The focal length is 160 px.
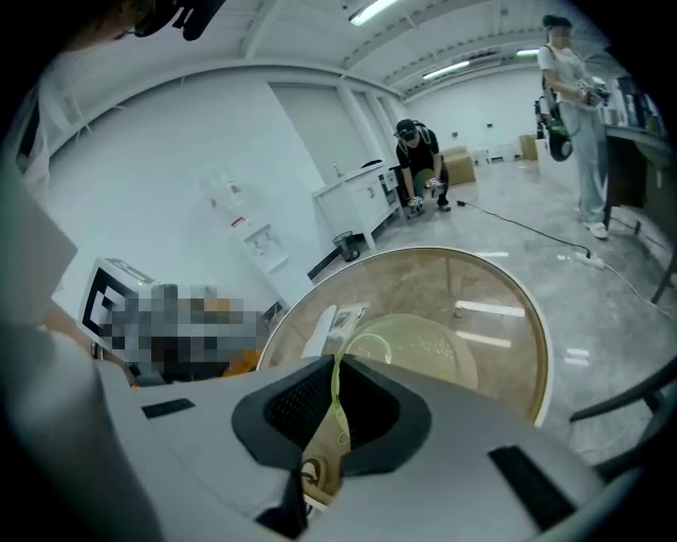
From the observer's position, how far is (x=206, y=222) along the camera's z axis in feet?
3.560

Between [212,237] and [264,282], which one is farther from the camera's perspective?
[264,282]

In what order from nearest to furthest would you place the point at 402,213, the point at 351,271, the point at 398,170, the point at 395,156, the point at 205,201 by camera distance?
1. the point at 351,271
2. the point at 205,201
3. the point at 398,170
4. the point at 402,213
5. the point at 395,156

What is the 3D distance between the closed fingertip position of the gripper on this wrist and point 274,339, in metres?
0.397

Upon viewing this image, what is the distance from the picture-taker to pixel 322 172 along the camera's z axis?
193.2 centimetres

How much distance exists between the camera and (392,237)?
1.723m

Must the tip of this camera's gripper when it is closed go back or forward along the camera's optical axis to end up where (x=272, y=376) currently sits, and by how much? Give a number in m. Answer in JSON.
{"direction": "back", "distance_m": 0.032}

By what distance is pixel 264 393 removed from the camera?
0.062 meters

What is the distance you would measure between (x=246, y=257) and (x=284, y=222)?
51.1cm

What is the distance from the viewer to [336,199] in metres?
1.583

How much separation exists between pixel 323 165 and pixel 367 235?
123.8 cm

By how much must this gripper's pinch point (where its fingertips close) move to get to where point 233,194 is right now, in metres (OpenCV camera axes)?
(-0.763, -0.673, 0.881)

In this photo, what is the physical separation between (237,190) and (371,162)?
1745mm

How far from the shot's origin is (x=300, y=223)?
1.667 meters

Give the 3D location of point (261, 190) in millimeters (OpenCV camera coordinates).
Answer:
(-728, -848, 1352)

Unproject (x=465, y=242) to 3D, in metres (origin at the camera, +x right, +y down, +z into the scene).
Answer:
(1.013, -0.275, 1.049)

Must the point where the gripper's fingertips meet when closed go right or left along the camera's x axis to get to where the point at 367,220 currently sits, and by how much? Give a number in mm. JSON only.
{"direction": "right", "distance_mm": 330}

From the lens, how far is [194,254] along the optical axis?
41.46 inches

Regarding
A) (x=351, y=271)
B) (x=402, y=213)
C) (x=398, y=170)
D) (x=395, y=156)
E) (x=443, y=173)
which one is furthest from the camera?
(x=395, y=156)

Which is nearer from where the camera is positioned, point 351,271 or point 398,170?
point 351,271

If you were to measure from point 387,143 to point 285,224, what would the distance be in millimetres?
3434

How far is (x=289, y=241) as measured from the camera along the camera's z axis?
1.605 meters

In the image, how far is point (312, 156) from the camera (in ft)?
5.954

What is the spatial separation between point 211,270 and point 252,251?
0.465 meters

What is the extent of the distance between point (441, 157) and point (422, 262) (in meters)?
1.721

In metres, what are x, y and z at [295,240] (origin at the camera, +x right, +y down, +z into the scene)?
(-0.443, -0.393, 1.651)

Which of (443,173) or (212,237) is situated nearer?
(212,237)
